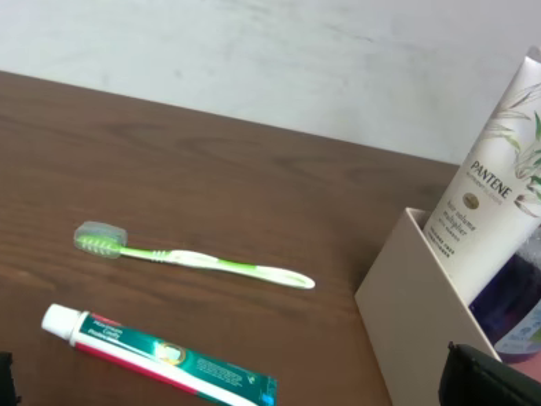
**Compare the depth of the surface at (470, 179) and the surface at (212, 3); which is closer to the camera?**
Closer: the surface at (470, 179)

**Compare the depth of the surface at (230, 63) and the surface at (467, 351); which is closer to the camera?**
Closer: the surface at (467, 351)

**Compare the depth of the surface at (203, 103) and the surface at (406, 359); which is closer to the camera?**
Closer: the surface at (406, 359)

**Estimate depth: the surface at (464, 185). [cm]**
I'd say 27.9 cm.

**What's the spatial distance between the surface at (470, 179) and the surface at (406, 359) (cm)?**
About 11.8 cm.

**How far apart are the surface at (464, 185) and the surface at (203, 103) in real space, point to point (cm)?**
They're about 38.9 cm apart.

